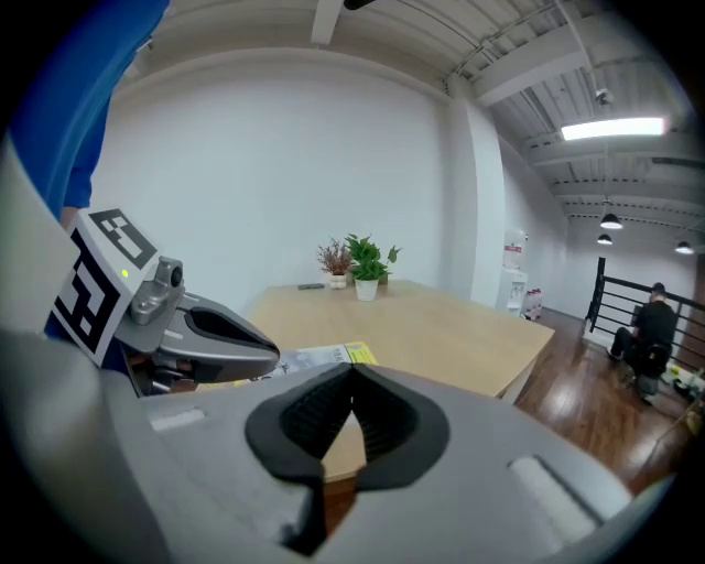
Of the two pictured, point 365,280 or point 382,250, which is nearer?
point 365,280

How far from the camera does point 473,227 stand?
1206 mm

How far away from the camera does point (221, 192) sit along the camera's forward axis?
0.807m

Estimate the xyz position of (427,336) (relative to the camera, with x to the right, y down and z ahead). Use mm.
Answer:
(204, 156, 431)

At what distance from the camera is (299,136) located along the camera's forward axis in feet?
2.853

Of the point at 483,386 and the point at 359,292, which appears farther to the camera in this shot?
the point at 359,292

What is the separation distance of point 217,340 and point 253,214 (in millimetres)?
1059

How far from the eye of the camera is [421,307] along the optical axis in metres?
0.663

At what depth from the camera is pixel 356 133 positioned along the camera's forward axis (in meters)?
0.975

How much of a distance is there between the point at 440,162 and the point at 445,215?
502 mm

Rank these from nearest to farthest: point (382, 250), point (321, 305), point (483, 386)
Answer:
point (483, 386), point (321, 305), point (382, 250)

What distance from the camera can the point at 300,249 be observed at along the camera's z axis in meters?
1.031

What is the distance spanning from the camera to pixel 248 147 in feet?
2.594

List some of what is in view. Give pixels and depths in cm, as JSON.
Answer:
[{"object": "white wall", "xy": [297, 154], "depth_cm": 90.0}]

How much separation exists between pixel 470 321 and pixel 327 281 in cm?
86.6

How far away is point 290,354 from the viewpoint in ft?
1.040

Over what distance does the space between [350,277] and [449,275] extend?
3.332 ft

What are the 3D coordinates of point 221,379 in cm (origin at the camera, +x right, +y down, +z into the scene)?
(-10.4, 7.7, 9.8)
